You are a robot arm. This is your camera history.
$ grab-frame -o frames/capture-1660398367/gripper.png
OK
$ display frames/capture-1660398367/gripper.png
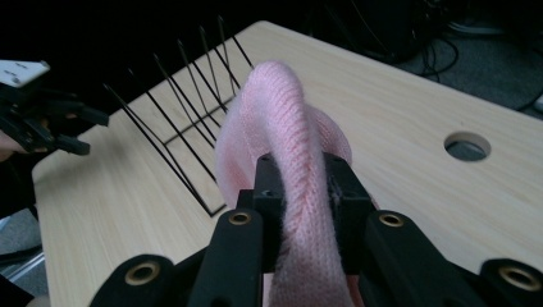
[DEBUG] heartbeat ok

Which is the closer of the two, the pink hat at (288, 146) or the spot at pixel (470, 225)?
The pink hat at (288, 146) is nearer.

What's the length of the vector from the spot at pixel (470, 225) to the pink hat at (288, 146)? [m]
Best guess: 0.291 m.

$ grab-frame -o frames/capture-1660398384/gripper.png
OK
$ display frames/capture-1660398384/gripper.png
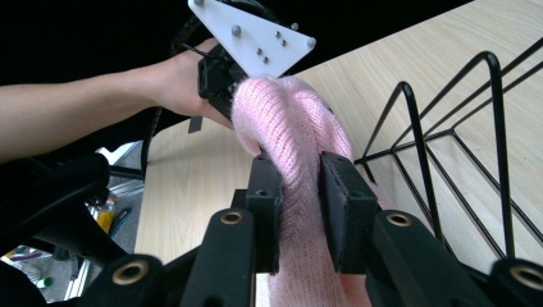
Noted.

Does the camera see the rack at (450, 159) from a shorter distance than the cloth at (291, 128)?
no

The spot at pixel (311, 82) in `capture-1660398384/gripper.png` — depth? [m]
About 0.408 m.

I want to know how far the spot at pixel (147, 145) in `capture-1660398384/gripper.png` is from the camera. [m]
About 0.470 m.

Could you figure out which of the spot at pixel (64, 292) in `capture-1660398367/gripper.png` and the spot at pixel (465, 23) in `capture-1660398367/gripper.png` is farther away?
the spot at pixel (465, 23) in `capture-1660398367/gripper.png`

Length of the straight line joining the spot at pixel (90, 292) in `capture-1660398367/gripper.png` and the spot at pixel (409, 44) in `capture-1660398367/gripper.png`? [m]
1.569 m or so.

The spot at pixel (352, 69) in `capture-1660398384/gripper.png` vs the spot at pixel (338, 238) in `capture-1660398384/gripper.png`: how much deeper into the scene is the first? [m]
Around 0.314 m, I think.

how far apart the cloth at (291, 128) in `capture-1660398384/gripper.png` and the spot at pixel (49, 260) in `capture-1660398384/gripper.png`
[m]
Straight line: 1.791 m.

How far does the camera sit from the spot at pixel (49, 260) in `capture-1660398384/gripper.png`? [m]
Roughly 1.384 m from the viewpoint.

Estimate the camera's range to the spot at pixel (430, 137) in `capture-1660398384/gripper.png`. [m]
The camera is 0.287 m from the spot at pixel (430, 137) in `capture-1660398384/gripper.png`.

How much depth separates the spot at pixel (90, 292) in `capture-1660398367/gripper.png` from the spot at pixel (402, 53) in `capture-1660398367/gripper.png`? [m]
The spot at pixel (402, 53) in `capture-1660398367/gripper.png` is farther by 1.051 m.

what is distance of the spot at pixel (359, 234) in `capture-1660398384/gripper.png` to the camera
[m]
0.075 m, roughly.

